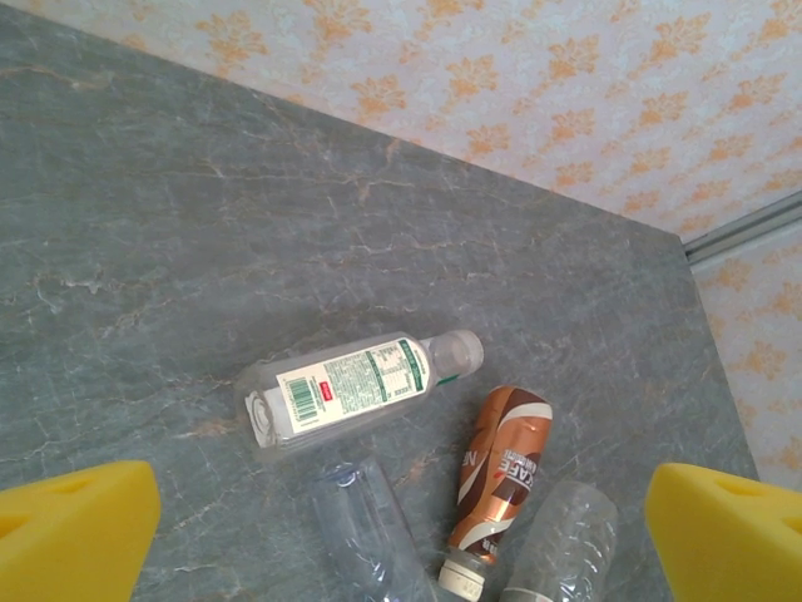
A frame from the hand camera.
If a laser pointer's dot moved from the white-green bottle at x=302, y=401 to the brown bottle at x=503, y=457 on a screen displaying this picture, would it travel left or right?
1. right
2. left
1
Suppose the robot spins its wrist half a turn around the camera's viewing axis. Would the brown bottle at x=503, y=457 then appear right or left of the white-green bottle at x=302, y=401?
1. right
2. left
2
